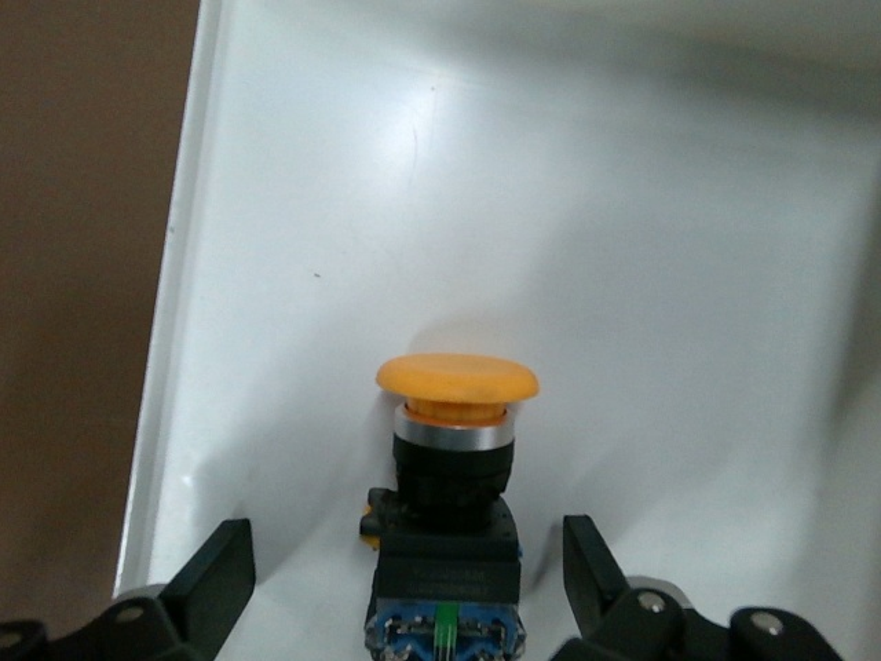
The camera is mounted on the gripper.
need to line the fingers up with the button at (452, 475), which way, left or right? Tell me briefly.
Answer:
Should be right.
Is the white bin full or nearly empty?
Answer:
The white bin is nearly empty, with just one item visible in it.
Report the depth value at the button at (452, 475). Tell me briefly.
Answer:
Looks like 13.3 centimeters.
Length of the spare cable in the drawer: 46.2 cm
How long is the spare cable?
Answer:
46.2 cm
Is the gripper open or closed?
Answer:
The gripper is open, with its fingers spread apart.
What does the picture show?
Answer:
A push-button switch with a yellow-orange mushroom-shaped cap and a black body lies in a white bin, between two black gripper fingers.
